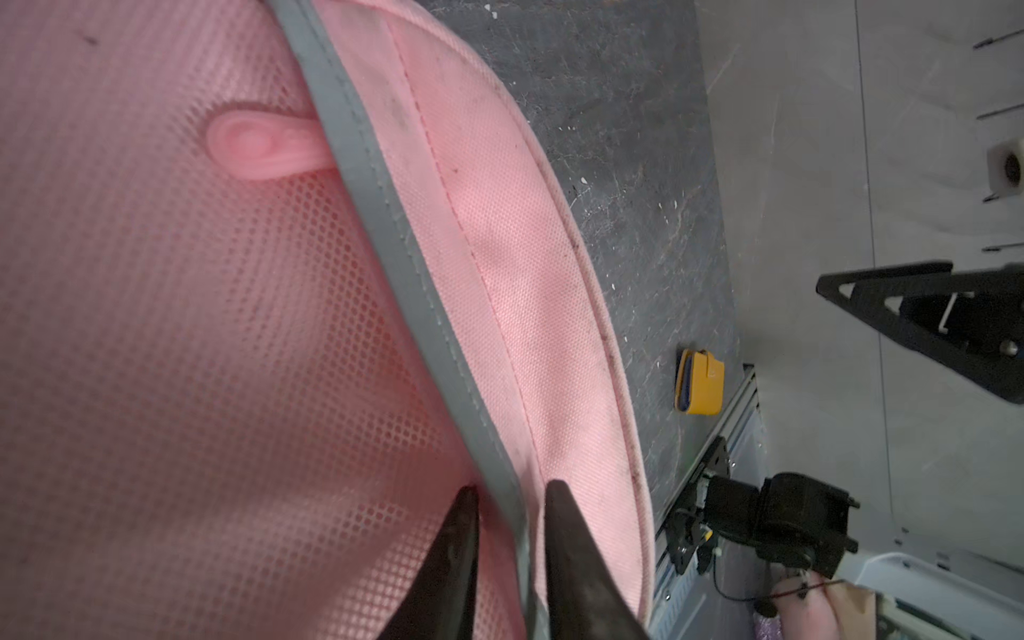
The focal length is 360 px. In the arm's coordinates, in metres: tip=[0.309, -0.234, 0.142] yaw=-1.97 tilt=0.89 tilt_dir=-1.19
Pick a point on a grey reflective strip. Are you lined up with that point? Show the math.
Grey reflective strip: pixel (336, 98)
Spot straight below the gripper: (508, 511)
Error right in the image ≈ -0.047 m
Error up in the image ≈ 0.088 m
Image right, in the arm's axes = (cos(yaw), sin(yaw)) = (cos(-1.97), sin(-1.97)) = (-0.389, -0.921)
Image up, in the arm's axes = (-sin(yaw), cos(yaw)) = (0.921, -0.389)
Move = error right × image right + error up × image up = -0.047 × (-0.389, -0.921) + 0.088 × (0.921, -0.389) = (0.099, 0.009) m
Target = tip + move = (0.309, -0.234) + (0.099, 0.009) = (0.408, -0.225) m
Distance to move = √(0.099² + 0.009²) = 0.099 m
Lined up (within 0.02 m)? 0.099 ≥ 0.02, so no
